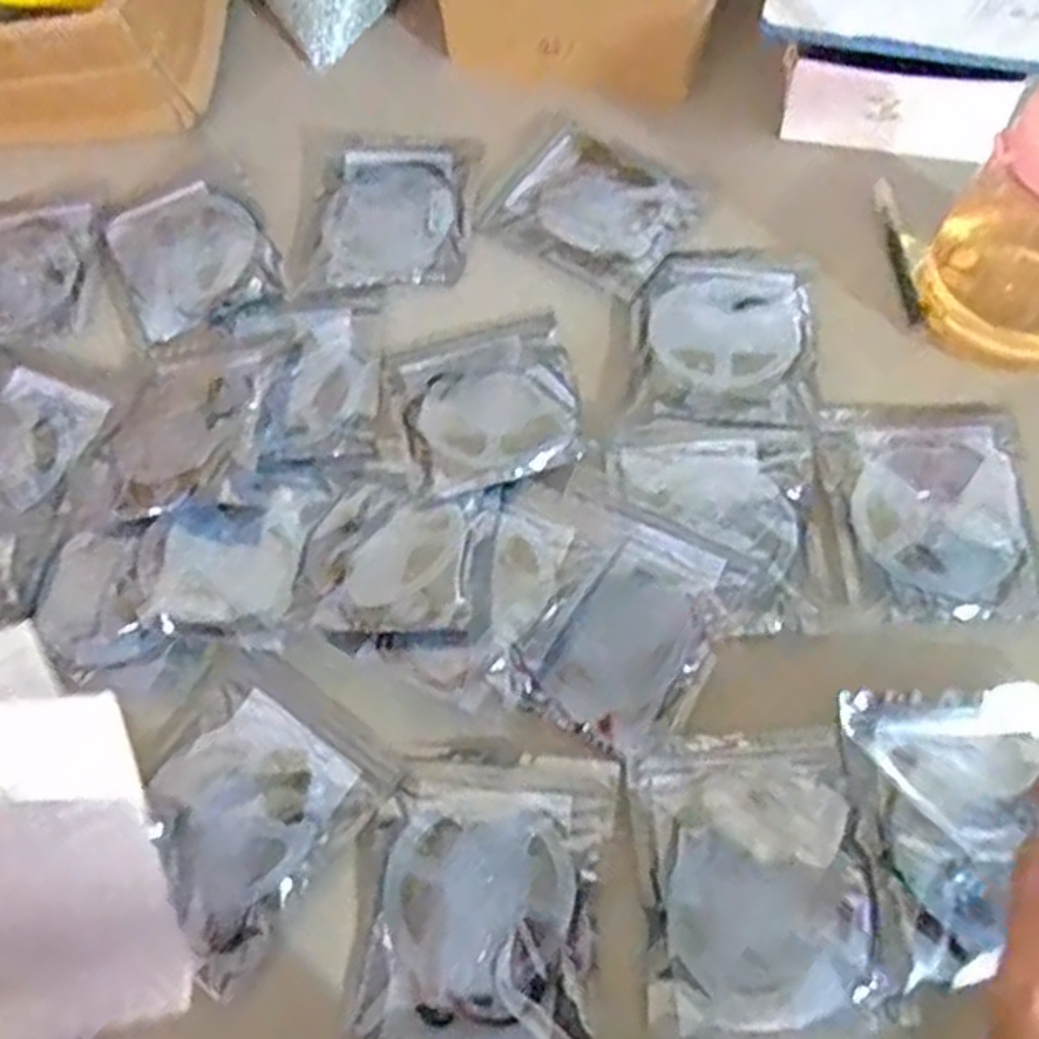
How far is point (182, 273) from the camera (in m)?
0.727
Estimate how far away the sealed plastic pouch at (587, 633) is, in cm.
55.9
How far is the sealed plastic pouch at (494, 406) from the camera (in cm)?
64.1
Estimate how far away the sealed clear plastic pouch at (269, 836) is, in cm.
54.0
